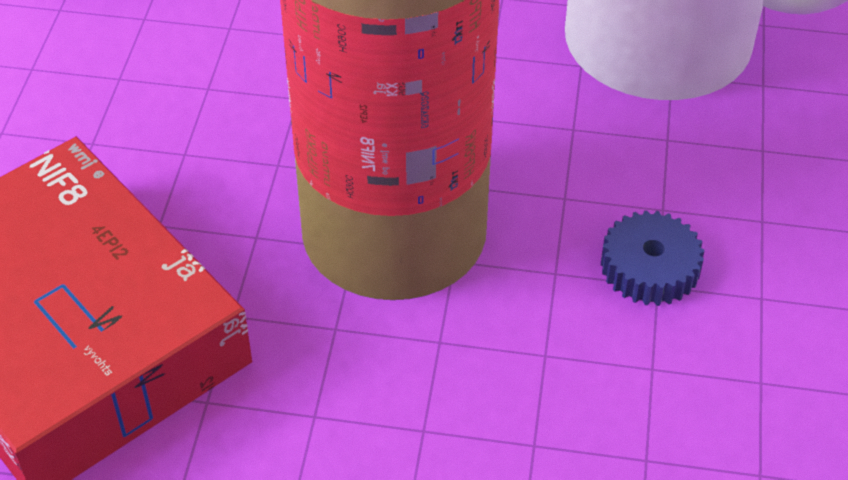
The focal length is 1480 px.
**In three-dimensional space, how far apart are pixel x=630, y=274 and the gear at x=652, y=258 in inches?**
It's about 0.4 inches.

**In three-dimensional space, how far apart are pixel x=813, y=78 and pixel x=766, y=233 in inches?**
It's about 3.1 inches.

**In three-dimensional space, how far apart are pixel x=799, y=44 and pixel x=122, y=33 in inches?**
It's about 9.7 inches.

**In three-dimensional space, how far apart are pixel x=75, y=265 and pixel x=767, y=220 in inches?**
It's about 8.7 inches.

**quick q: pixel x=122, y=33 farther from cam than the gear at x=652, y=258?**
Yep.

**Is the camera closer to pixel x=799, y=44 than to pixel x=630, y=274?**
Nope.

